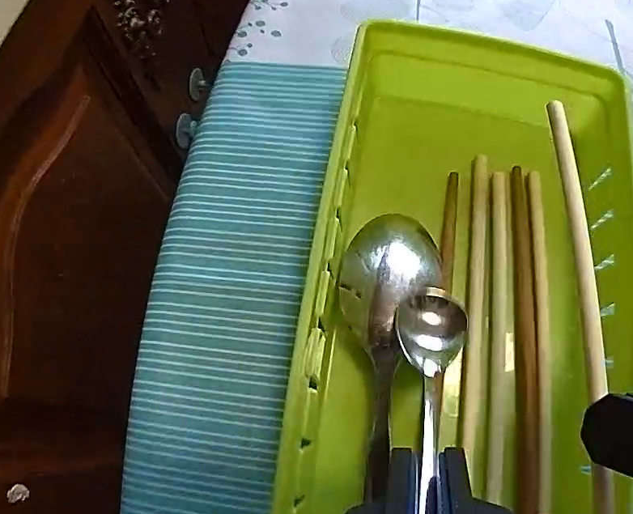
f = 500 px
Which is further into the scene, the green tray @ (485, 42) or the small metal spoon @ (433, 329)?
green tray

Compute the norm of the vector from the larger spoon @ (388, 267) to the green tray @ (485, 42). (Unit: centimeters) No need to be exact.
11

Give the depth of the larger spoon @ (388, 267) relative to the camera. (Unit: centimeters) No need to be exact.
19

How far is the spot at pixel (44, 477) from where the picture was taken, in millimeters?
286

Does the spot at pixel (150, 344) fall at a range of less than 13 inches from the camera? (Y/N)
Y

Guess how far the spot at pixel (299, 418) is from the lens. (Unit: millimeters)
151

